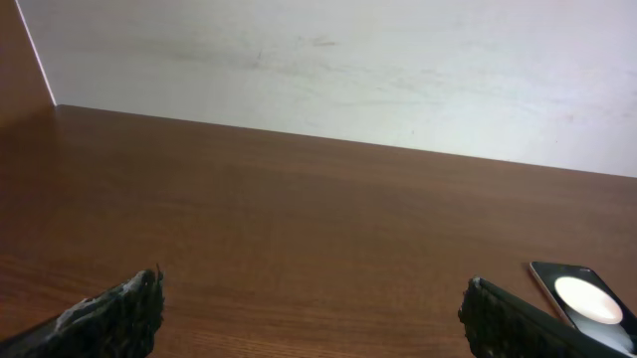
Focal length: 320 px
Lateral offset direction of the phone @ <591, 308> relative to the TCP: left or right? right
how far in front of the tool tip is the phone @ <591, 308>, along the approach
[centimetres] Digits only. 15.6
